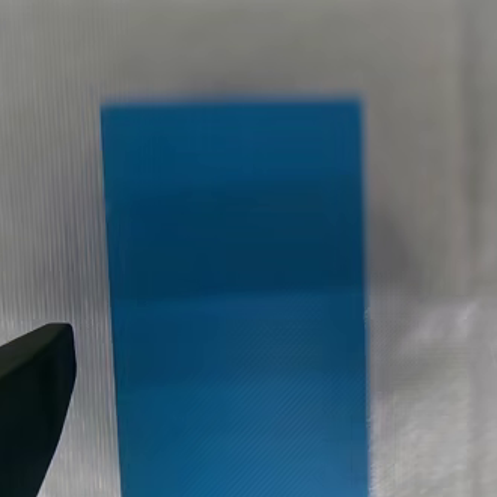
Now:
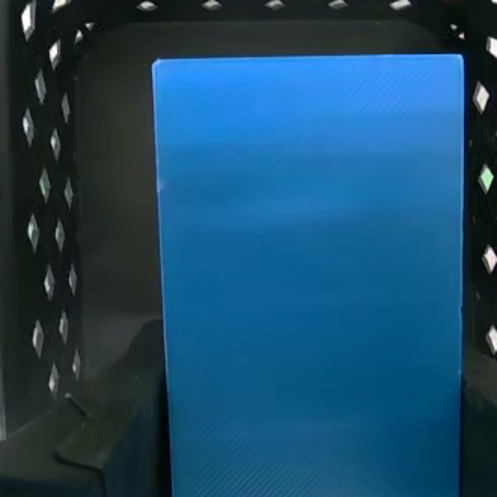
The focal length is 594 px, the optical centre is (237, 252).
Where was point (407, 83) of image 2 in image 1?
moved
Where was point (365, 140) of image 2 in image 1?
moved
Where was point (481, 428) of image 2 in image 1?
on the gripper
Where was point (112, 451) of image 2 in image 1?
on the gripper
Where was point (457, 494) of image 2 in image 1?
on the gripper
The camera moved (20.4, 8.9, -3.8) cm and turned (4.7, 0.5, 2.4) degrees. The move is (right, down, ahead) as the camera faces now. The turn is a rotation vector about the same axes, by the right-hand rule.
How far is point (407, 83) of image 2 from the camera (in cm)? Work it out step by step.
Same point in image 1: it moved, so can't triangulate
Depth by eye ~ 7.5 cm
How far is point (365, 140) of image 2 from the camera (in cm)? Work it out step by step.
Same point in image 1: it moved, so can't triangulate
Depth by eye ~ 7.5 cm
